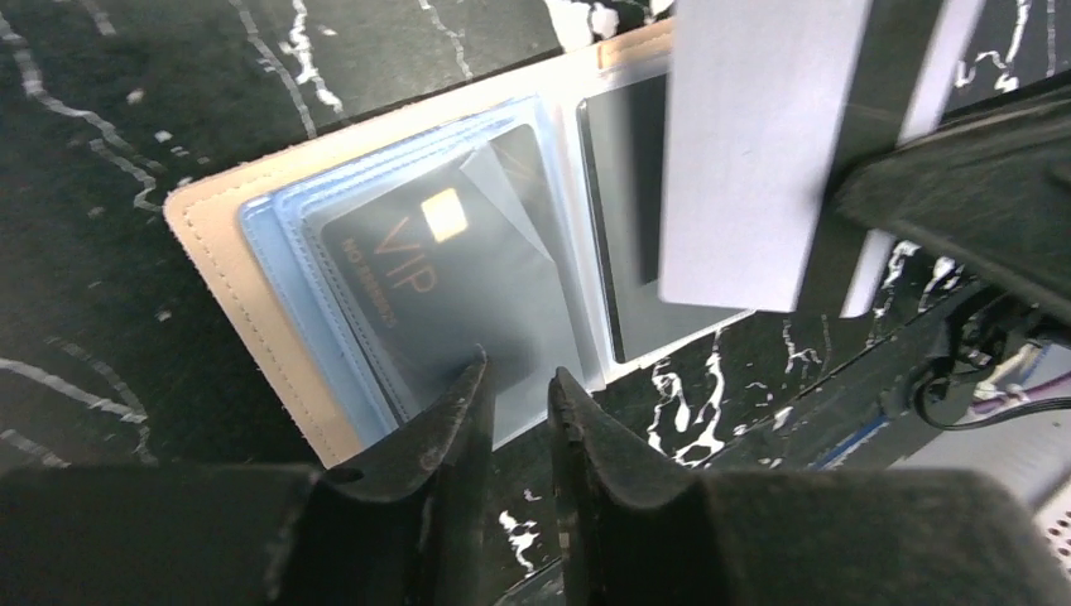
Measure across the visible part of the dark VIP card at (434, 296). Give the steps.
Physical span ≈ 5.3 cm
Endpoints: (358, 333), (545, 245)
Span in the image = √((545 - 358)² + (333 - 245)²) = 207 px
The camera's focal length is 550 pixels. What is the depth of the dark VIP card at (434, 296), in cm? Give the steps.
Depth = focal length · physical span / span in the image = 550 · 5.3 / 207 = 14.1 cm
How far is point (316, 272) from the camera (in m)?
0.123
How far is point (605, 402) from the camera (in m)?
0.195
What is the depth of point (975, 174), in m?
0.109
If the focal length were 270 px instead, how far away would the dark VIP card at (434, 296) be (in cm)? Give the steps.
Depth = focal length · physical span / span in the image = 270 · 5.3 / 207 = 6.9 cm
